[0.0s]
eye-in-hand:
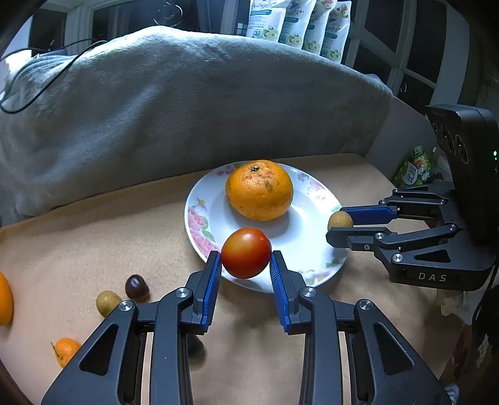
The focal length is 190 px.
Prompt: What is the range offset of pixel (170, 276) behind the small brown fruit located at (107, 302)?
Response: 4.9 centimetres, approximately.

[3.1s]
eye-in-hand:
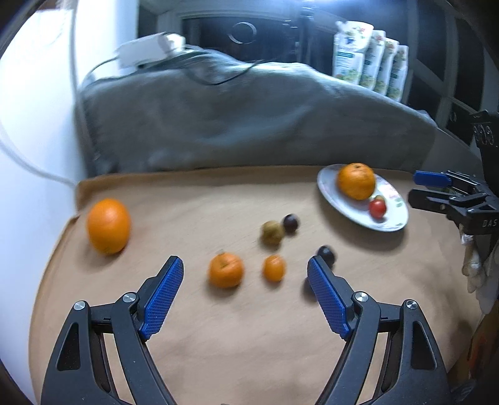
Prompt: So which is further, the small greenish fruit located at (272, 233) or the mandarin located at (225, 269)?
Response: The small greenish fruit sits farther back.

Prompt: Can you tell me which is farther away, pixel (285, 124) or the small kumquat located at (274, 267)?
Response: Pixel (285, 124) is more distant.

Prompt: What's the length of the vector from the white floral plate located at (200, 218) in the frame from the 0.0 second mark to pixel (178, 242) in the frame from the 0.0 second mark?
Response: Estimated: 3.5 centimetres.

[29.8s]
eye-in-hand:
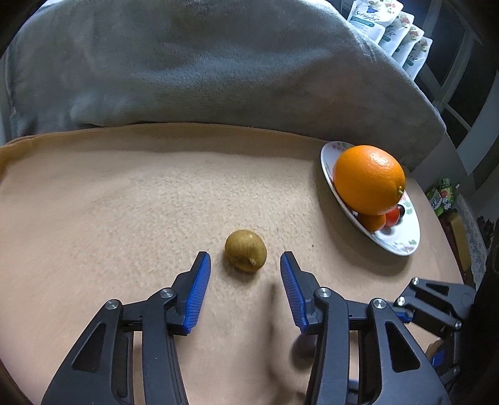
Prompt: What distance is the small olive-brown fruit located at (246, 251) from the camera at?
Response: Estimated at 11.7 centimetres.

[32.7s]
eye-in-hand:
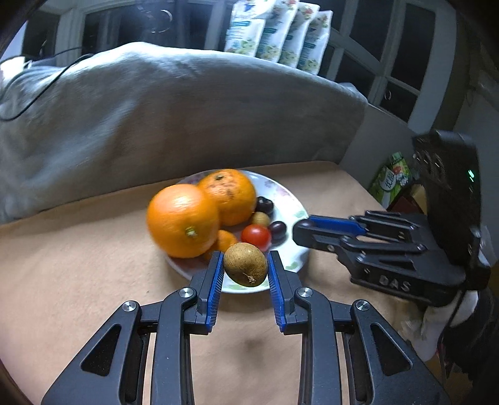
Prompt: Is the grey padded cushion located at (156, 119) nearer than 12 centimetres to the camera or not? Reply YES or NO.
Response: NO

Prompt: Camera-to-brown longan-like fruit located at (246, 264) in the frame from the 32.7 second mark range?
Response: The depth is 10.8 centimetres.

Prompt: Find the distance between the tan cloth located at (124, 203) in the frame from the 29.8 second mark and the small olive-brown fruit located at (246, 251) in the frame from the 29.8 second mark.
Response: Just about 10.3 centimetres.

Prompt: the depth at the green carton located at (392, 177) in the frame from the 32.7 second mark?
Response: Estimated at 57.0 centimetres.

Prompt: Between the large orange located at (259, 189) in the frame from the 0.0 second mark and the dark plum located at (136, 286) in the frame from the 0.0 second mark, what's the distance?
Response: Roughly 14.3 centimetres.

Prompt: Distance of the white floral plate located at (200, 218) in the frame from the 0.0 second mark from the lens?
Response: The white floral plate located at (200, 218) in the frame from the 0.0 second mark sits about 18.5 centimetres away.

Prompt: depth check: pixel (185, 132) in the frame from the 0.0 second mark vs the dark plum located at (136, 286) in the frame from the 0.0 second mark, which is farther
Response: Pixel (185, 132) in the frame from the 0.0 second mark is further.

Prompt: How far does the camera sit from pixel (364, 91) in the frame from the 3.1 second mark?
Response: Approximately 25.9 centimetres.

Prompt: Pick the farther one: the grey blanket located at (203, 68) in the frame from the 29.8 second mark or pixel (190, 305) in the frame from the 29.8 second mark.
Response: I'd go with the grey blanket located at (203, 68) in the frame from the 29.8 second mark.

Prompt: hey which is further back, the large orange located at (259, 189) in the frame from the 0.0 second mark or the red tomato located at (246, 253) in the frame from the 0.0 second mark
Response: The large orange, I'd say.

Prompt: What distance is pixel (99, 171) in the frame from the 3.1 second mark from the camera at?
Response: Close to 27.4 centimetres.

